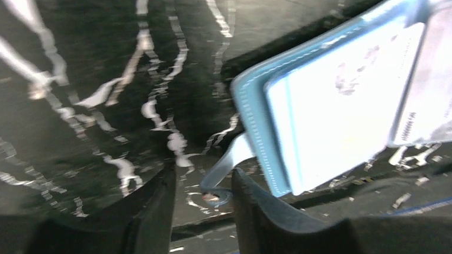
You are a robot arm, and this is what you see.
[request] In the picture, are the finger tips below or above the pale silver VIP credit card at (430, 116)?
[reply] Below.
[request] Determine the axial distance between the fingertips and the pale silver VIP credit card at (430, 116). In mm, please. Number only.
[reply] 23
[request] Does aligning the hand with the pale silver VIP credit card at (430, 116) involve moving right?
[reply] Yes.
